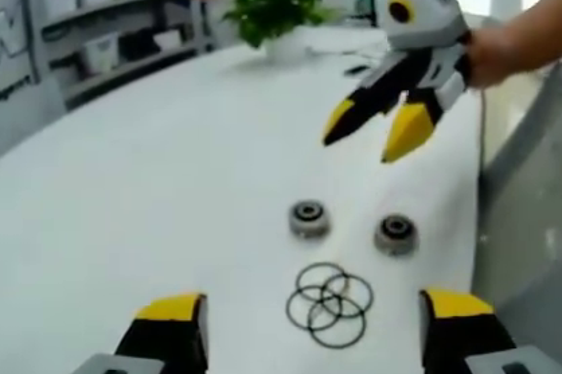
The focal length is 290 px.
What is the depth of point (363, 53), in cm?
104.1
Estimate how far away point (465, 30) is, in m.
0.226
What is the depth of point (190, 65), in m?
1.128
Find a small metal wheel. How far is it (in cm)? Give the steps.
Pixel: (308, 215)
Edge pixels: (289, 219), (328, 219)
Apparent size = 328 - 289 = 39 px
Physical size ≈ 3.8 cm
Depth = focal length * physical size / apparent size = 290 * 3.8 / 39 = 28.3 cm
